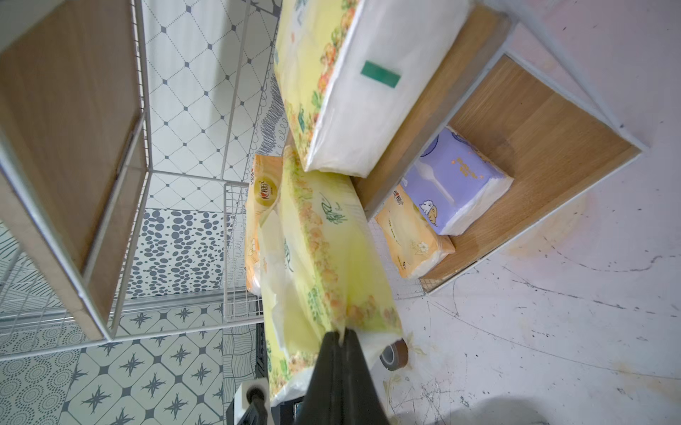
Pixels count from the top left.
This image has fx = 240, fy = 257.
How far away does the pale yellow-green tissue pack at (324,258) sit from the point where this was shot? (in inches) 4.2 inches.
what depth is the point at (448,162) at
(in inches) 12.1 inches.
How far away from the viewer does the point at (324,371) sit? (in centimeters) 7.2 centimeters.
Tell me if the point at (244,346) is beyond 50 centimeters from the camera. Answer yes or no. Yes.
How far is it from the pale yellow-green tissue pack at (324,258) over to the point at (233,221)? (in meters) 0.579 meters.
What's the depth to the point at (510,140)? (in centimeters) 30.2 centimeters.
